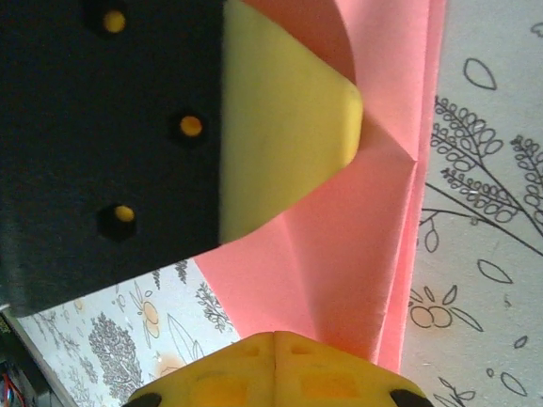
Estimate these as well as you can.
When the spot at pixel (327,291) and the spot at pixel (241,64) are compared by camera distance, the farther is the spot at pixel (327,291).
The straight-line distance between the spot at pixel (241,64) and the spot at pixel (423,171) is 44 mm.
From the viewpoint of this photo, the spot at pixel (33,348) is 303 mm away.
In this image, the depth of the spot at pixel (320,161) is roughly 69 mm.
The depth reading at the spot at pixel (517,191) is 65 mm.
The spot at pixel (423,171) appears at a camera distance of 75 mm.
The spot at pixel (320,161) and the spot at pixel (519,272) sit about 42 mm from each other.
